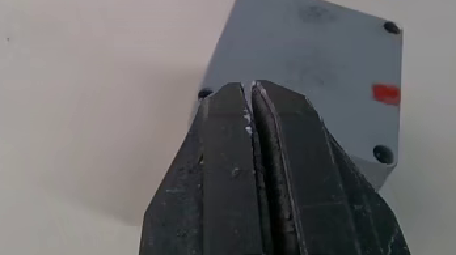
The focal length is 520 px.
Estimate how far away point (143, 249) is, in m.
0.062
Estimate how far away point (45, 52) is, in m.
0.261
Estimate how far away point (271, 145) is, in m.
0.072
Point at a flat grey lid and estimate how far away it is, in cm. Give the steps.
Position in the image: (316, 50)
Edge pixels: (220, 36), (399, 110)
Span in pixels = sqrt((399 - 220)^2 + (110 - 36)^2) = 194 px
True span: about 7.2 cm
Depth = focal length * true span / span in pixels = 520 * 7.2 / 194 = 19.3 cm
